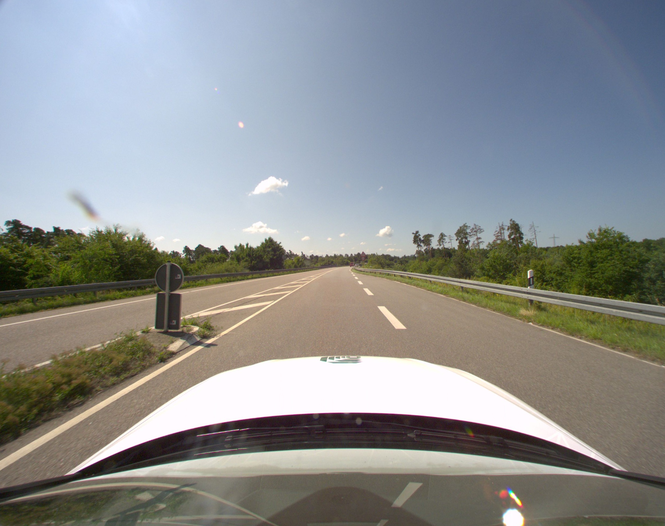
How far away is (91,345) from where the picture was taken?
4.72 m

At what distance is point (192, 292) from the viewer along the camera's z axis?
1328 cm

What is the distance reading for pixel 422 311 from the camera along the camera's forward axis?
25.1 ft

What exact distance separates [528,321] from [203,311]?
9.35m

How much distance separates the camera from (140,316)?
7.34 meters

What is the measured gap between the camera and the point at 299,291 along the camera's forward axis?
13.6 m

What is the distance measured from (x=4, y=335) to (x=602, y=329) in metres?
12.7

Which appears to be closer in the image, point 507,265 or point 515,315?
point 515,315

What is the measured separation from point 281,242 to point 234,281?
994 inches

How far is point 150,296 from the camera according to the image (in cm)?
1204

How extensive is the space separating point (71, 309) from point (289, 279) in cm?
1551

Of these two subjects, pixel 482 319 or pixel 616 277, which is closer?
pixel 482 319

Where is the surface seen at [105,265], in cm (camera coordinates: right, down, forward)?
(-1231, 23, 1323)

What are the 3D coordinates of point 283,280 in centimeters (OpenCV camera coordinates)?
(-488, 167, 2273)

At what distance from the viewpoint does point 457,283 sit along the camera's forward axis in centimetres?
1143

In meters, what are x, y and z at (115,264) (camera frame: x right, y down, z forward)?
(-13.44, 0.15, 15.10)

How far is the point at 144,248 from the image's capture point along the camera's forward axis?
17799mm

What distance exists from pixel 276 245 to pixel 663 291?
4540 centimetres

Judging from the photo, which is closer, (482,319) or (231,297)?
(482,319)

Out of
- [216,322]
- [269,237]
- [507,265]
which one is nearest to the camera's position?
[216,322]

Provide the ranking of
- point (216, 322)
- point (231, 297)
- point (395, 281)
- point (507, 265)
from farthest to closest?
1. point (507, 265)
2. point (395, 281)
3. point (231, 297)
4. point (216, 322)

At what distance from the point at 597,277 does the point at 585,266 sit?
1.66 metres

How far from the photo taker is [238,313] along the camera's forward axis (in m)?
7.65
